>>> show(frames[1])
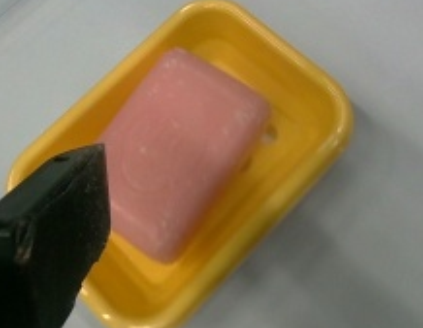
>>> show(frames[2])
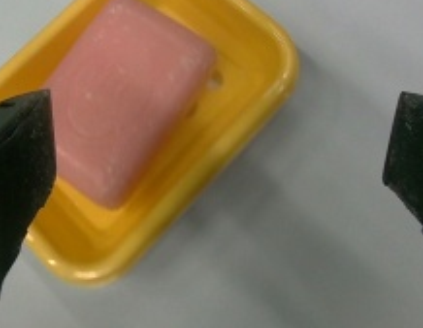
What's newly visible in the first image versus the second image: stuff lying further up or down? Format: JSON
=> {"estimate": "up"}
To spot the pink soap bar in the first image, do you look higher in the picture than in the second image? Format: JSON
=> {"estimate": "no"}
